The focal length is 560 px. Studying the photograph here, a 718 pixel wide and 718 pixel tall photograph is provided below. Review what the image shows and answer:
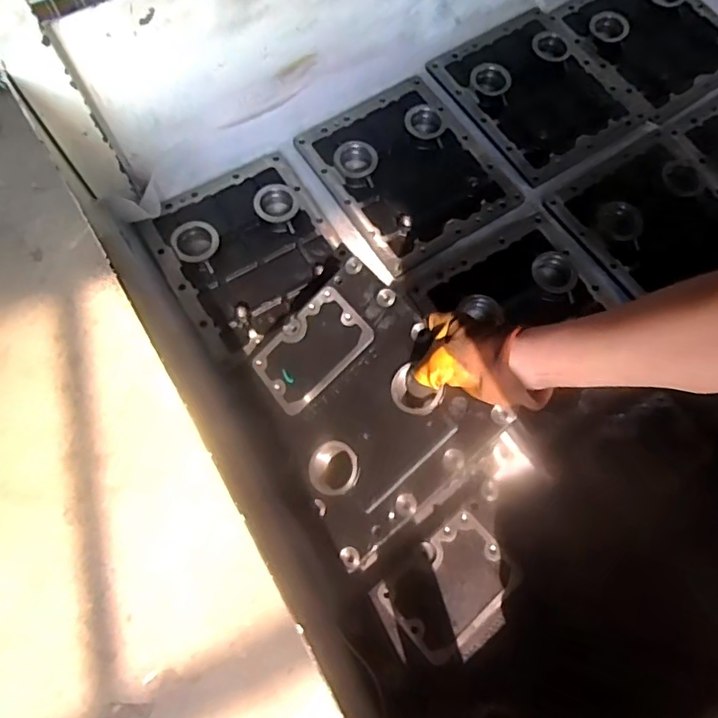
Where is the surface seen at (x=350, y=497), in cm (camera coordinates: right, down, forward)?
(-0.8, 13.2, 53.3)

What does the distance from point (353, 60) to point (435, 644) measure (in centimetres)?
69.6

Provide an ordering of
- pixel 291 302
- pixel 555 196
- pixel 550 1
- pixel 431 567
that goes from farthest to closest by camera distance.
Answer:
pixel 550 1, pixel 555 196, pixel 291 302, pixel 431 567

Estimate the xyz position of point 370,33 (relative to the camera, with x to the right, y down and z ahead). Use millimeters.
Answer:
(14, -416, 716)

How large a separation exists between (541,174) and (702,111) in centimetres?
27.2

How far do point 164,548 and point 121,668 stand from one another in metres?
0.198

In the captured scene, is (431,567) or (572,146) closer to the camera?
(431,567)

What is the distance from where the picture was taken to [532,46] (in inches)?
32.12

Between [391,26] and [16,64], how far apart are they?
1.487 feet

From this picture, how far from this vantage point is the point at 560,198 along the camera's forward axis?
739 mm

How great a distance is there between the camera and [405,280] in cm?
69.3

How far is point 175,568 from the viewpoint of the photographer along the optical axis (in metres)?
1.016

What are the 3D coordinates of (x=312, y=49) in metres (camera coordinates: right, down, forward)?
(-0.057, -0.380, 0.690)

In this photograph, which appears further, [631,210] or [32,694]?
[32,694]

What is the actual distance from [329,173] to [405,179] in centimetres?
10.0

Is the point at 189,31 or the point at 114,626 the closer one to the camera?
the point at 189,31

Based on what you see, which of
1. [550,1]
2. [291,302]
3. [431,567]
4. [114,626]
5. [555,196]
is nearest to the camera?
[431,567]

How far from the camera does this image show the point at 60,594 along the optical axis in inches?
39.07

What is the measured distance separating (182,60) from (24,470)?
83.3 cm

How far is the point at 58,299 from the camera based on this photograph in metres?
1.169

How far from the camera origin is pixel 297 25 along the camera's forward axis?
0.651m

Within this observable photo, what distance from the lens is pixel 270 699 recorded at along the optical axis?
0.964 meters

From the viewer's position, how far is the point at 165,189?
704 mm
